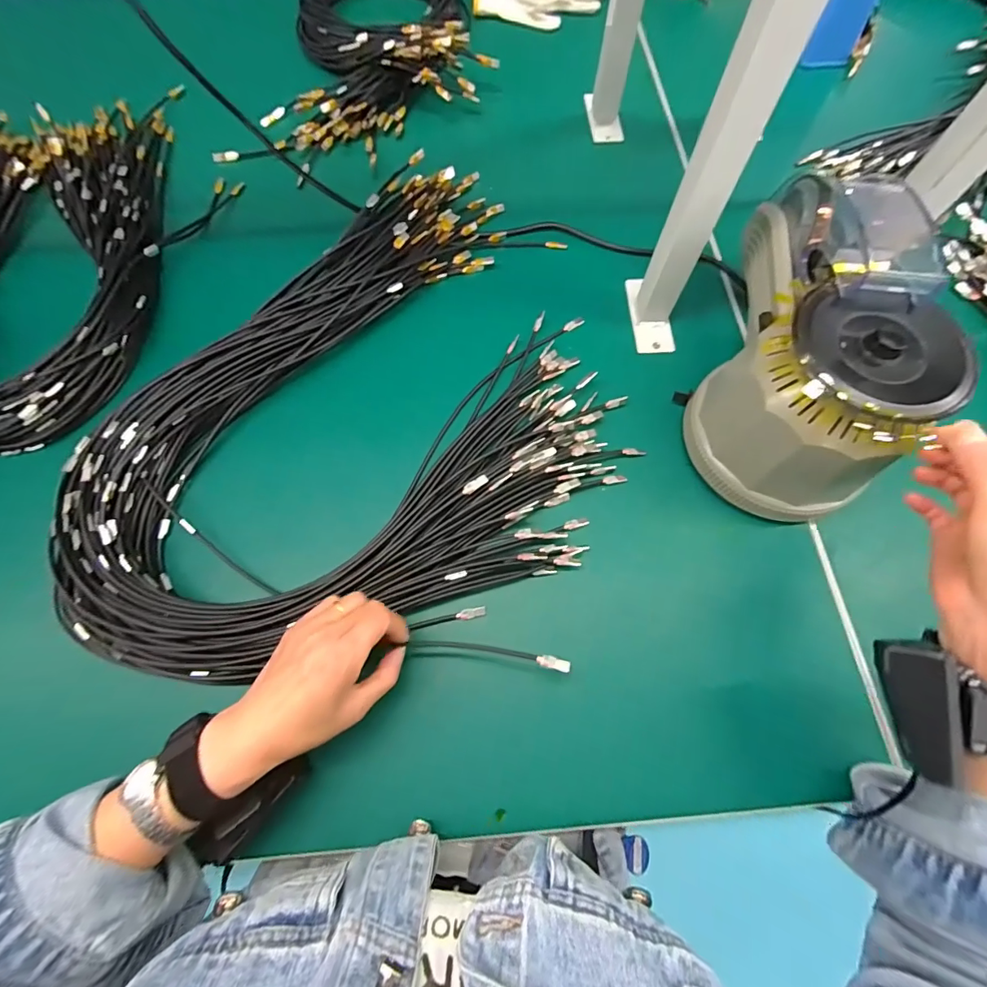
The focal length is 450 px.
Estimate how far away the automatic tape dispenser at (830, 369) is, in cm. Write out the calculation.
Edges: (814, 173), (814, 521)
Physical span ~ 29.2 cm
Span in the image = 521 - 173 = 348 px
Distance = focal length * physical span / span in the image = 450 * 29.2 / 348 = 37.8 cm
